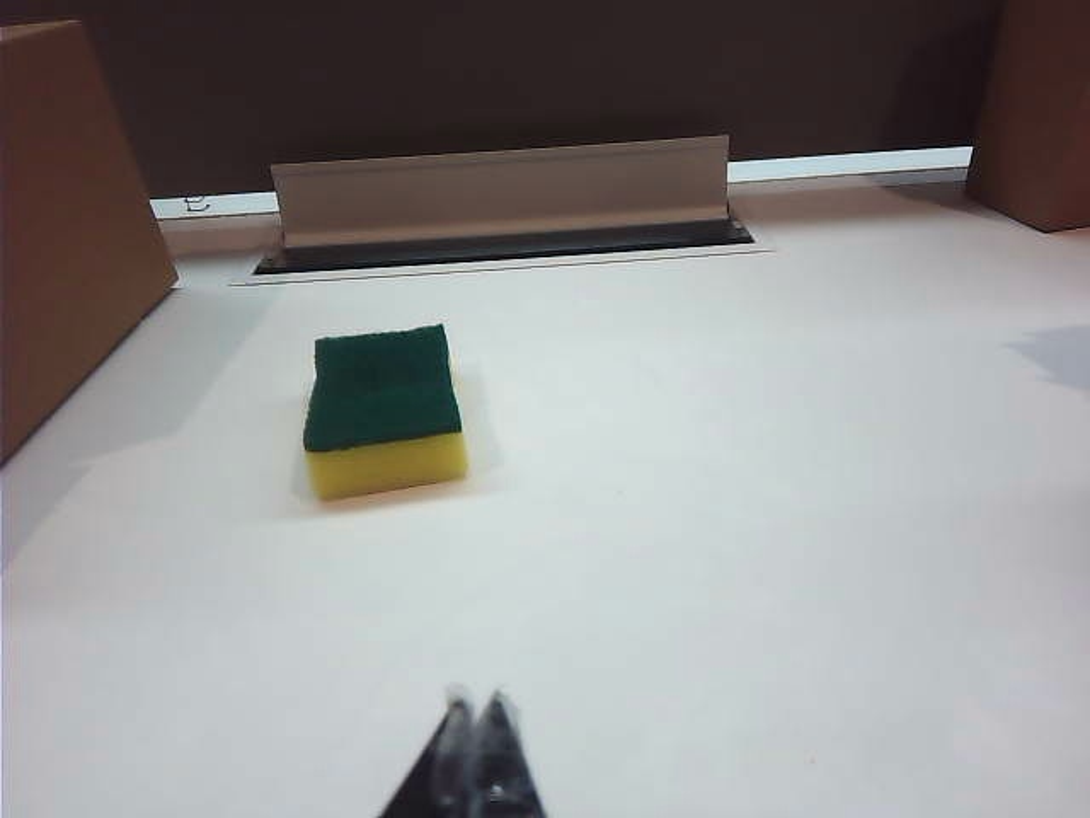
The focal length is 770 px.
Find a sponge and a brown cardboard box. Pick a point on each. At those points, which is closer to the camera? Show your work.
Sponge: at (384, 421), depth ≈ 35.2 cm
Brown cardboard box: at (86, 263), depth ≈ 45.8 cm
Depths: 35.2 < 45.8
Closer to the camera: sponge
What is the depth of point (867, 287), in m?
0.51
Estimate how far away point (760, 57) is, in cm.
63.1
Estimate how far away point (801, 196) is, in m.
0.67
